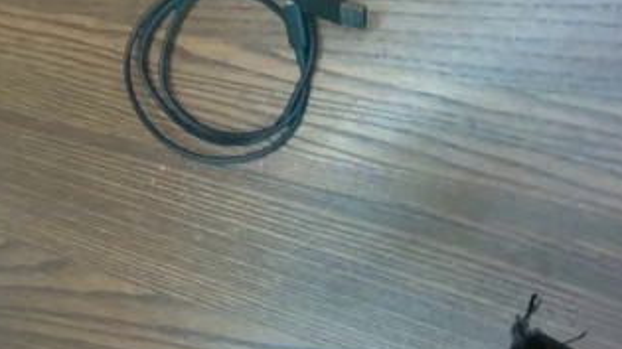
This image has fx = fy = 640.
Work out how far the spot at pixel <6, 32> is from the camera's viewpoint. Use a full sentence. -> From where the picture was taken, the spot at pixel <6, 32> is about 414 mm away.
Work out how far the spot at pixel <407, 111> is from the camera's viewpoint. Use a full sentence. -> From where the picture was taken, the spot at pixel <407, 111> is about 355 mm away.
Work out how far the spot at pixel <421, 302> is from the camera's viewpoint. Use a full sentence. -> From where the picture was taken, the spot at pixel <421, 302> is about 364 mm away.
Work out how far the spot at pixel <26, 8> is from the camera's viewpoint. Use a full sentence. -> From where the picture was taken, the spot at pixel <26, 8> is about 408 mm away.
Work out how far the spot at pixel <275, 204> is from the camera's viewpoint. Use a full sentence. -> From where the picture was taken, the spot at pixel <275, 204> is about 378 mm away.
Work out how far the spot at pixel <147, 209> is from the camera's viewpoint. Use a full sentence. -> From where the picture was taken, the spot at pixel <147, 209> is about 399 mm away.
